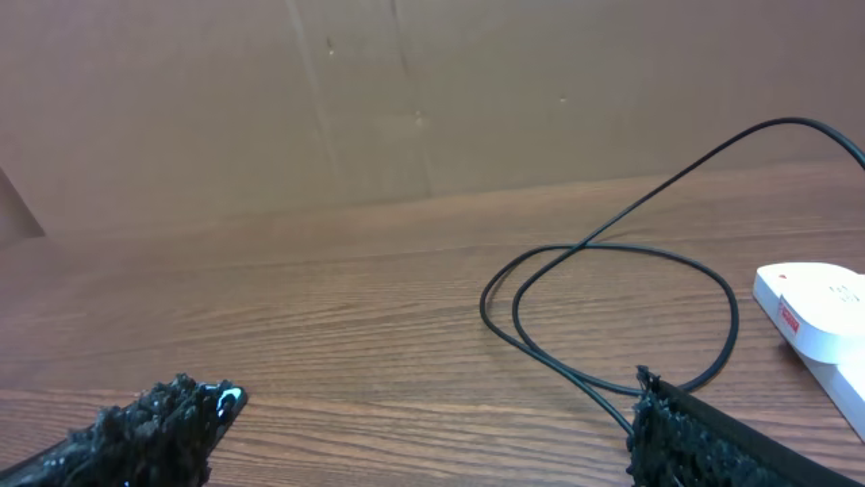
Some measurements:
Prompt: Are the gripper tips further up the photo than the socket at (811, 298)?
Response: no

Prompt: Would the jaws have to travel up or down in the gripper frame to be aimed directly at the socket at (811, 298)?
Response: down

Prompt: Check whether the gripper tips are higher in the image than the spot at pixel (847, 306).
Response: no

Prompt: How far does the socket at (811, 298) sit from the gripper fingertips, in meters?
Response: 0.290 m

